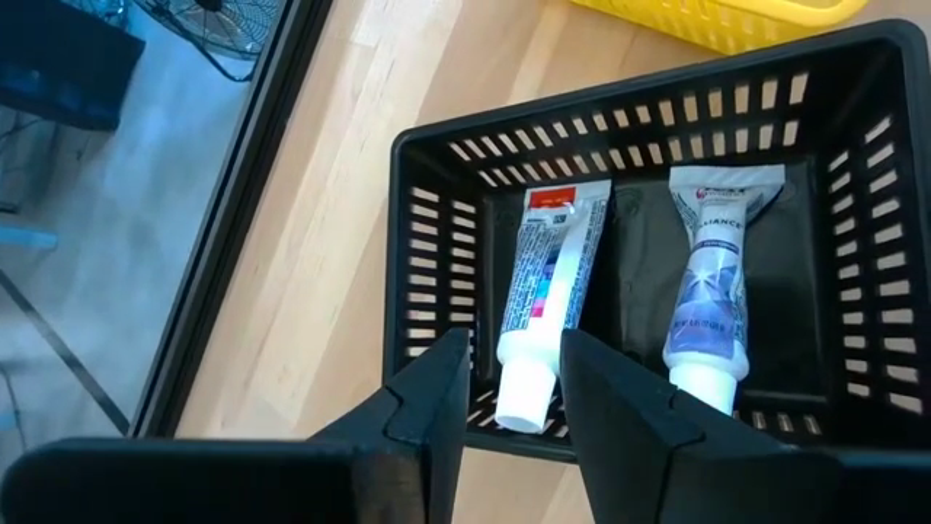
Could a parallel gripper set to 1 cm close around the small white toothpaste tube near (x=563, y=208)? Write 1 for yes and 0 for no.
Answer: 0
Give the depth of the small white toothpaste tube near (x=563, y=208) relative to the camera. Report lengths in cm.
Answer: 19.1 cm
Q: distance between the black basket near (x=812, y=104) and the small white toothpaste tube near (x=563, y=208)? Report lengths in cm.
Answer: 8.6 cm
